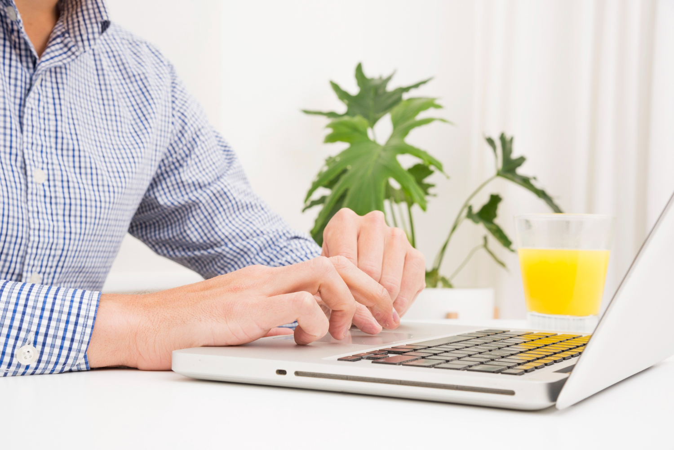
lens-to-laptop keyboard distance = 59.6 centimeters.
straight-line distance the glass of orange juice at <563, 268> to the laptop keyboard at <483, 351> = 26.8 centimeters.
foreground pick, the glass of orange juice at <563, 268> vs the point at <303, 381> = The point at <303, 381>.
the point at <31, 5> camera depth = 92.1 centimeters.
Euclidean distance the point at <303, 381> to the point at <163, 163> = 53.2 centimeters.
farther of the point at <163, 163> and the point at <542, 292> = The point at <163, 163>.
